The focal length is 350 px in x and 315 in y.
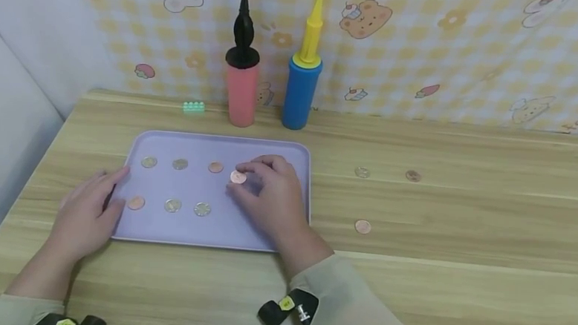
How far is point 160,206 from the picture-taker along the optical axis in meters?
0.522

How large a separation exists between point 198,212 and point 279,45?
31.5 centimetres

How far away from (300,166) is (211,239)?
0.644 ft

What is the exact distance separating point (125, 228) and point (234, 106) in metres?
0.281

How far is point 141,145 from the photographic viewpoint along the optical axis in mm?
578

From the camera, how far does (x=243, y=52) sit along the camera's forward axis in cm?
50.4

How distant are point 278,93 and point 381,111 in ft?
0.674

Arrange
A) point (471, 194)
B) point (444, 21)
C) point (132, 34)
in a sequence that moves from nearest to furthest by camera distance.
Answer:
1. point (444, 21)
2. point (132, 34)
3. point (471, 194)

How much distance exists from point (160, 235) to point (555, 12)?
66.2 cm

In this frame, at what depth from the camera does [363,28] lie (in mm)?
482

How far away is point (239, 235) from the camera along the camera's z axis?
51.6cm

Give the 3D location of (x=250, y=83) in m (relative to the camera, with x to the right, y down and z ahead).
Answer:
(-0.063, -0.143, 0.554)

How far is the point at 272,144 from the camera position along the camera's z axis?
619 mm

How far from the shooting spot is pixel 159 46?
1.805ft

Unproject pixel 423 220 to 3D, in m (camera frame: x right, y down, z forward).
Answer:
(0.210, 0.100, 0.567)

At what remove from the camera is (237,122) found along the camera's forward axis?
62.9 centimetres

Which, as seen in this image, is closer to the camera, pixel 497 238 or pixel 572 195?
pixel 497 238

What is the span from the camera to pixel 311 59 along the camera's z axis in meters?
0.518

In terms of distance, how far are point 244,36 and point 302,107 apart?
17.8 centimetres

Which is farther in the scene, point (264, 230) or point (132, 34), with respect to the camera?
point (132, 34)

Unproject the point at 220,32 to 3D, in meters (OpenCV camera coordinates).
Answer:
(-0.106, -0.223, 0.518)

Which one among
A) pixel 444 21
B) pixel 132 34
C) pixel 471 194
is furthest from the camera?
pixel 471 194
